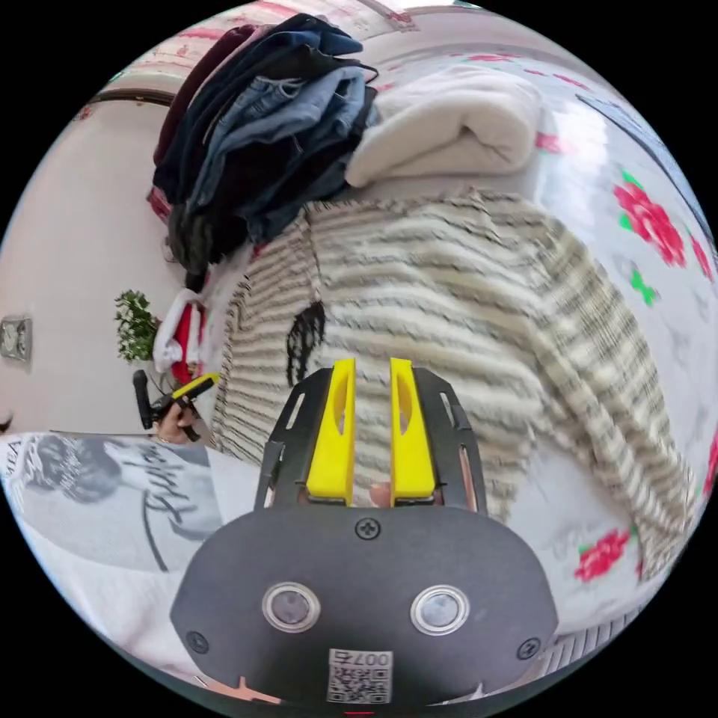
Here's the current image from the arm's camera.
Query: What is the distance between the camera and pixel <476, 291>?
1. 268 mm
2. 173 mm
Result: 2
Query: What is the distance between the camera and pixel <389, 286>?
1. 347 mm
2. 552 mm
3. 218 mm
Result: 3
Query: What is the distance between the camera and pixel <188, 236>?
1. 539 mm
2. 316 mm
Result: 1
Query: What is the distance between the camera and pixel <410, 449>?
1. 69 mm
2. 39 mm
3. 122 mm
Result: 1
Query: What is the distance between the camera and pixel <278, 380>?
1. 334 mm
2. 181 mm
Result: 1
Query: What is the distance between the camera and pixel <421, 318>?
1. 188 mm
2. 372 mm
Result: 1
